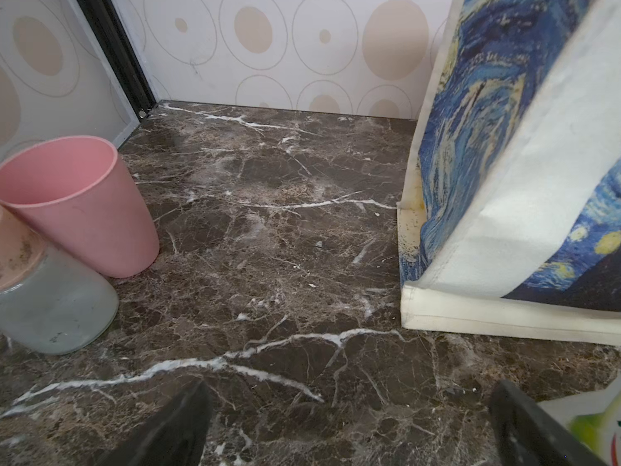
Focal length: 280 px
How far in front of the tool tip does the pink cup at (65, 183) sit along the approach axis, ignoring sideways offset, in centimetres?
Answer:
Approximately 16.9 cm.
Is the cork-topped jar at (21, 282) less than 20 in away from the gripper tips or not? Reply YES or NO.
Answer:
YES
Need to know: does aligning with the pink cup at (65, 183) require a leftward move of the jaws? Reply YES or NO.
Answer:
YES
